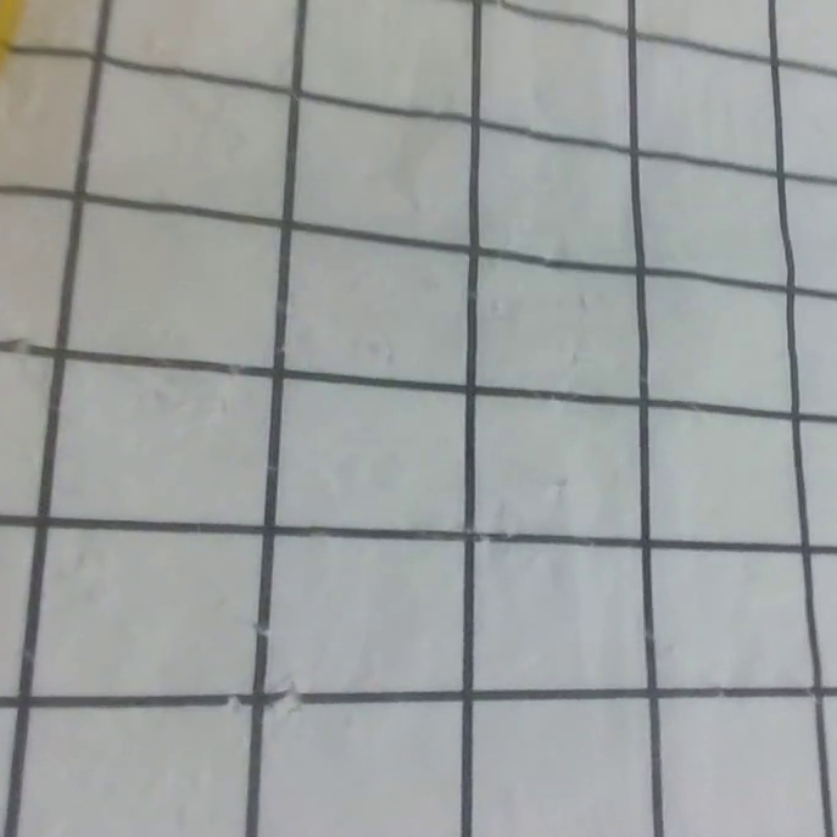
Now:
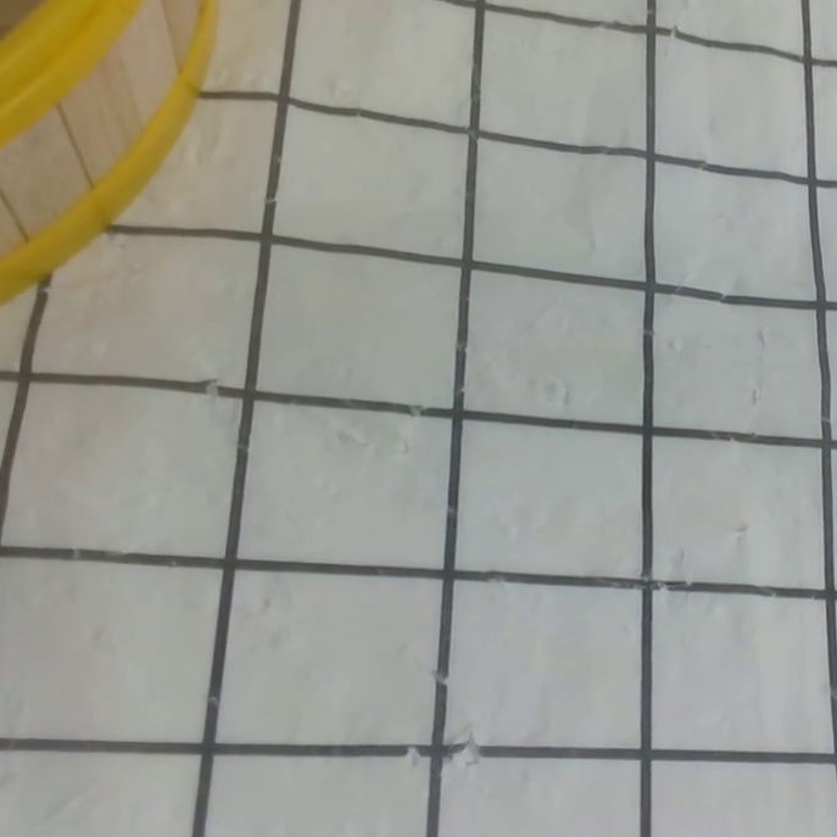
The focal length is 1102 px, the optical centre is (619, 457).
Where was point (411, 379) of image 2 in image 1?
[230, 338]
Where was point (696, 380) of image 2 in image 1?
[518, 341]
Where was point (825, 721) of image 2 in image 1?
[639, 659]
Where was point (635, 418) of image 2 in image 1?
[458, 378]
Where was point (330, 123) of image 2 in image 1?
[148, 81]
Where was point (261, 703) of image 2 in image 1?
[78, 658]
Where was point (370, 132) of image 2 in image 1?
[189, 91]
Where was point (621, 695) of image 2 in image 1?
[444, 641]
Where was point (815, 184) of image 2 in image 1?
[637, 154]
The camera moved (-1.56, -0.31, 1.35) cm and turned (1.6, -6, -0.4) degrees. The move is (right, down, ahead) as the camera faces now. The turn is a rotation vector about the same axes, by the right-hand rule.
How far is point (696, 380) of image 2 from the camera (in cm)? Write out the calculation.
Same point in image 1: (518, 341)
Lens distortion: small
Corrected for the turn = (518, 341) rotated by (-1.6, 6, 0.4) degrees = (634, 372)
Parallax in x = 634 - 696 = -62 px
Pixels from centre = 634 - 619 = 15 px
Depth = (focal length · move right - pixels from centre · move ahead) / parallax = (1102 · (-1.56) - 15 · 1.35) / (-62) = (-1719.12 - 20.25) / (-62) = -1739.37 / (-62) = 28.1 cm
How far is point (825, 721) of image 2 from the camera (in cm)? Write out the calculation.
Same point in image 1: (639, 659)
Lens distortion: small
Corrected for the turn = (639, 659) rotated by (-1.6, 6, 0.4) degrees = (754, 693)
Parallax in x = 754 - 825 = -71 px
Pixels from centre = 754 - 619 = 135 px
Depth = (focal length · move right - pixels from centre · move ahead) / parallax = (1102 · (-1.56) - 135 · 1.35) / (-71) = (-1719.12 - 182.25) / (-71) = -1901.37 / (-71) = 26.8 cm
